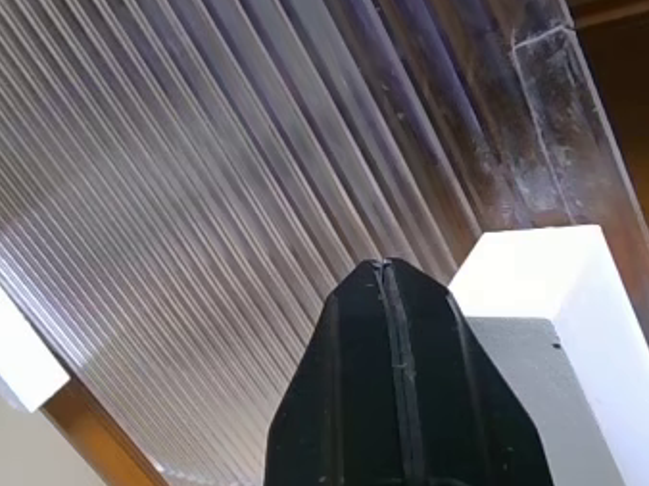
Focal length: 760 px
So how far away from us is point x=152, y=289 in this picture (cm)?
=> 19.6 cm
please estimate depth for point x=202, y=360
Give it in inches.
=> 8.1 in
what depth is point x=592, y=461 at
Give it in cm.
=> 10.7 cm
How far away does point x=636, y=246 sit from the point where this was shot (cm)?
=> 10.8 cm
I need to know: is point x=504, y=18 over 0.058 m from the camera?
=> Yes
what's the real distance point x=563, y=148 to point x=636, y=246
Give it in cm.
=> 1.8 cm
